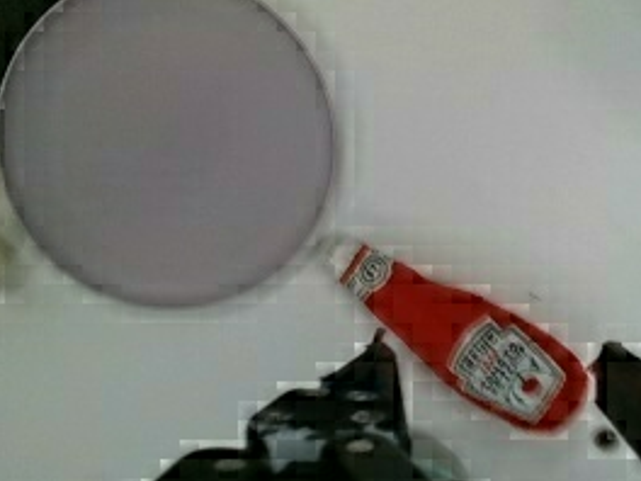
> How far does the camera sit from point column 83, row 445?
Roughly 550 millimeters.
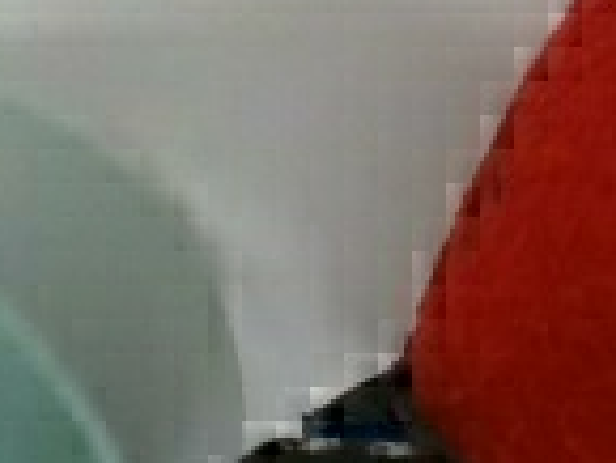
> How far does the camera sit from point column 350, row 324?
Roughly 216 millimeters.
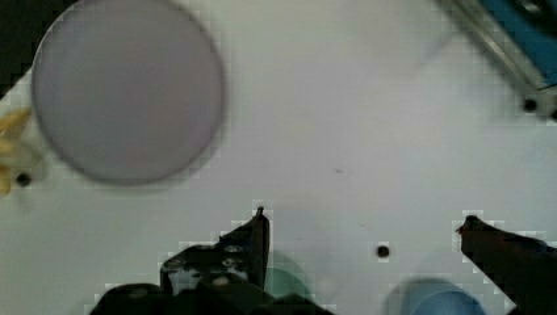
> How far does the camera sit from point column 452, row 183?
Roughly 524 millimeters.
